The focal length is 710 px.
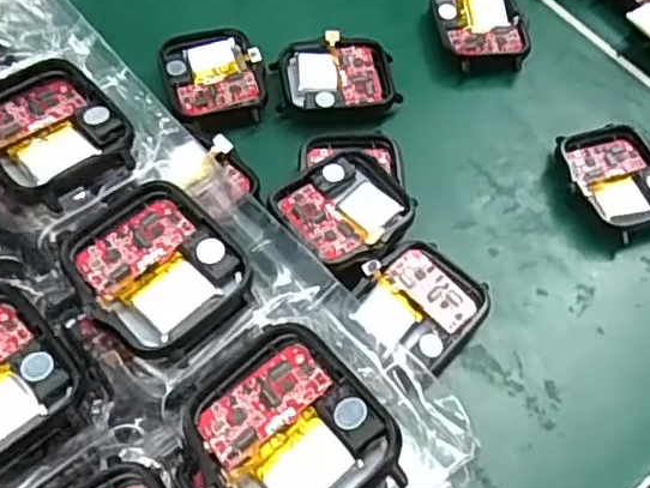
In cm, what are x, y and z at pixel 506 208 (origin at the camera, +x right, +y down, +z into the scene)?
(6.8, -1.3, 26.4)

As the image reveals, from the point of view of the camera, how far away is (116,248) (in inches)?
7.25

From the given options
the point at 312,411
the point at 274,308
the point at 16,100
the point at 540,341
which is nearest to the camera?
the point at 312,411

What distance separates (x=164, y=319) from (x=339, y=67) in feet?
0.482

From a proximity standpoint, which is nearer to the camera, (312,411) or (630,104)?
(312,411)

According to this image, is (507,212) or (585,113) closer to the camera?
(507,212)

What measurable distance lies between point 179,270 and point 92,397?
1.53 inches

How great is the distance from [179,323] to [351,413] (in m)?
0.051

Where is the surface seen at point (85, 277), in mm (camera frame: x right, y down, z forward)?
(-61, 9, 179)

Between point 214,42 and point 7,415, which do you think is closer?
point 7,415

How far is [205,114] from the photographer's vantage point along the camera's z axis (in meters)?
0.265

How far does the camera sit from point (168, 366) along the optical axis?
0.170 metres

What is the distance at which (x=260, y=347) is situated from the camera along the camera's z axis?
167 millimetres

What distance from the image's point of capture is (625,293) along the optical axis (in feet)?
0.816

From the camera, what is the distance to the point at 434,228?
258 mm

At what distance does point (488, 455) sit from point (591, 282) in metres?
0.075

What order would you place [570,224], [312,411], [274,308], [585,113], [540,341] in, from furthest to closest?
[585,113], [570,224], [540,341], [274,308], [312,411]

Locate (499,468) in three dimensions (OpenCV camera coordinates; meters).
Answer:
(0.053, 0.068, 0.215)

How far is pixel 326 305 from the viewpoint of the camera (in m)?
0.186

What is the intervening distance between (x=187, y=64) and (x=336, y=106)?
0.061 m

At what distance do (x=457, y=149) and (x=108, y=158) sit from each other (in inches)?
5.57

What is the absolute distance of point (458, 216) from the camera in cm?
26.2

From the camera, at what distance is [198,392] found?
0.165m
